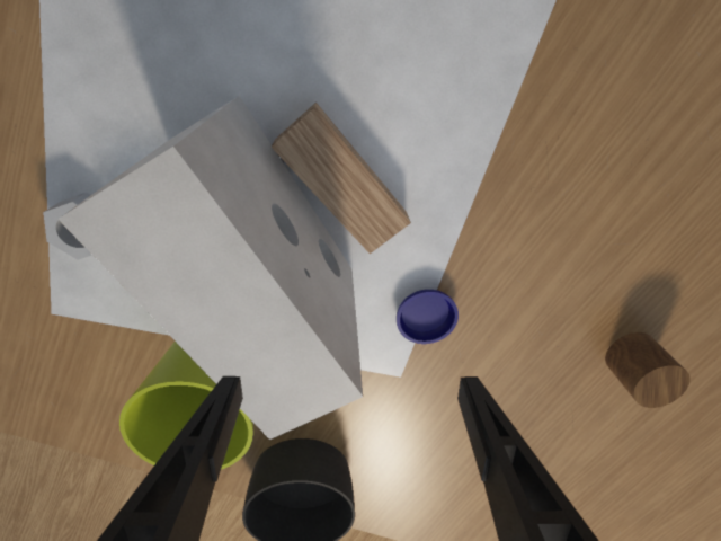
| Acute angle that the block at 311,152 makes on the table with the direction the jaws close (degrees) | 50° |
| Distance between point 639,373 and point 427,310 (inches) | 7.3 inches |
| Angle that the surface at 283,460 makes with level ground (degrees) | 86° |
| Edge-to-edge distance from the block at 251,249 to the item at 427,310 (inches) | 1.9 inches |
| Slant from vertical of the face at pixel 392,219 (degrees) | 90° |
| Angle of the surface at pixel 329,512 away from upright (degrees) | 6° |
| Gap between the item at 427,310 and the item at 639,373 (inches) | 6.1 inches |
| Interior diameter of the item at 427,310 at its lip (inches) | 1.8 inches |
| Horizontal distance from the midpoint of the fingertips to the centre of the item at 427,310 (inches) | 5.2 inches |
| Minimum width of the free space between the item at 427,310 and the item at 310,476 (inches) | 5.9 inches |
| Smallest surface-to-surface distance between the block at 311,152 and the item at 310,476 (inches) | 8.6 inches |
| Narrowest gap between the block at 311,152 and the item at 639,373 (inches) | 9.3 inches |
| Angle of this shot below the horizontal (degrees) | 61° |
